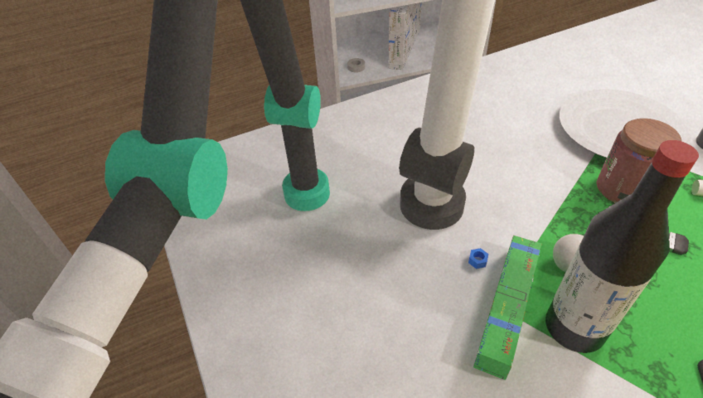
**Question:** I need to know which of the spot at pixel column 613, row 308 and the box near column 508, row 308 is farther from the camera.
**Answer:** I'd go with the box near column 508, row 308.

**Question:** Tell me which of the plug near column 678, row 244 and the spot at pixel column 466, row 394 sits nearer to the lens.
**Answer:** the spot at pixel column 466, row 394

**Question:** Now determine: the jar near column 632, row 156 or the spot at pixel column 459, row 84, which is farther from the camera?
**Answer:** Farther: the jar near column 632, row 156

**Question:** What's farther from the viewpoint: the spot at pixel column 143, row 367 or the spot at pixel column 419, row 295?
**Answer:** Farther: the spot at pixel column 143, row 367

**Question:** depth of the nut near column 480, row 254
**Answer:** The camera is 70.8 cm from the nut near column 480, row 254.

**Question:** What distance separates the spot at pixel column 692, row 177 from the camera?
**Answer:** About 80.7 cm.

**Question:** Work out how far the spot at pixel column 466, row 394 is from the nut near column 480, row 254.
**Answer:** Close to 20.8 cm.

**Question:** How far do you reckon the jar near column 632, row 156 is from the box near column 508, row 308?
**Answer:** That's roughly 30.8 cm.

